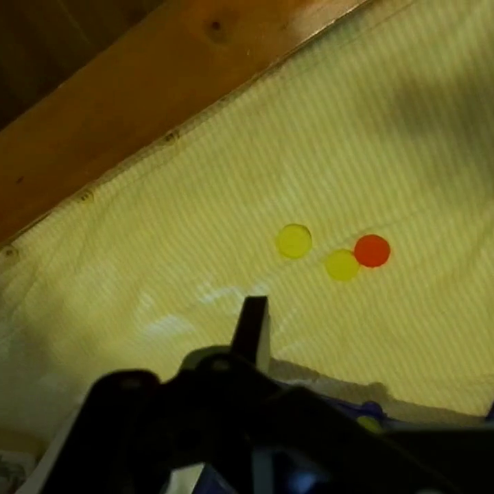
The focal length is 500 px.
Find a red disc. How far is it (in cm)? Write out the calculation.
Pixel: (372, 250)
Opposite edges: (353, 251), (390, 251)
Size in the image = 390 - 353 = 37 px
Physical size ≈ 3.3 cm
Distance = focal length · physical size / size in the image = 500 · 3.3 / 37 = 44.6 cm
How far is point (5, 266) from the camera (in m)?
0.576
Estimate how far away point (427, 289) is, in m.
0.467
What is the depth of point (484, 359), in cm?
48.6
